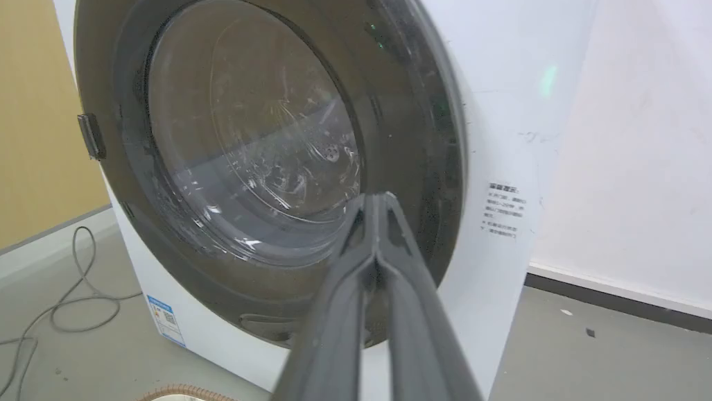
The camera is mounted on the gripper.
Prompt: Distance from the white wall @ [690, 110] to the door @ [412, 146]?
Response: 662 millimetres

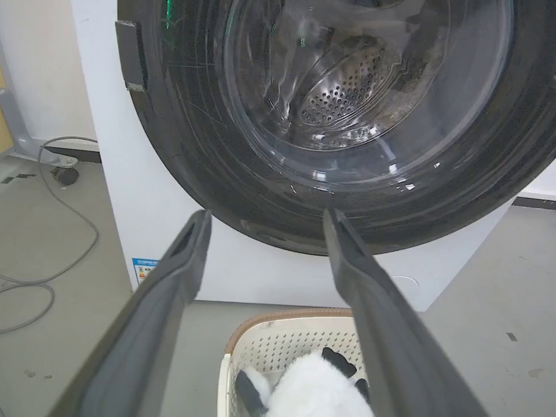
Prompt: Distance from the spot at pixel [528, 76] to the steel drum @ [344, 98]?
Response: 206 millimetres

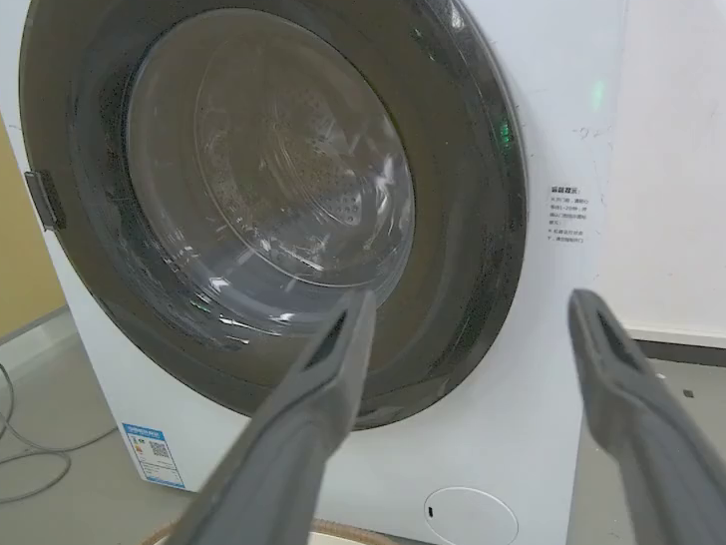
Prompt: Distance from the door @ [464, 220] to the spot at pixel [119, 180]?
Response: 366 millimetres

